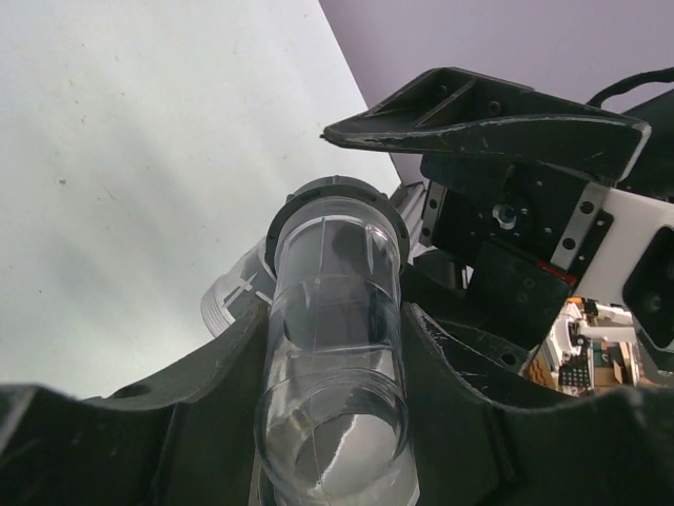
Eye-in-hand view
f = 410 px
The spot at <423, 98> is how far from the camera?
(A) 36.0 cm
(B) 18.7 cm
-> (B) 18.7 cm
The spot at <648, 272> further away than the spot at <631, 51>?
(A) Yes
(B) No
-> (B) No
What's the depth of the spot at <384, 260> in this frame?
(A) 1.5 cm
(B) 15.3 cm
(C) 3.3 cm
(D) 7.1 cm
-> (B) 15.3 cm
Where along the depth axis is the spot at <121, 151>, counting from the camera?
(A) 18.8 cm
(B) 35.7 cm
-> (B) 35.7 cm
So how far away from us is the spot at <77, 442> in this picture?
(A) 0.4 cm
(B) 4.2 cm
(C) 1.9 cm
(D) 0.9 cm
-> (B) 4.2 cm
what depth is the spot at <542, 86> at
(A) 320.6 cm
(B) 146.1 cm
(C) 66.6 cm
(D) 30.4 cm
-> (C) 66.6 cm
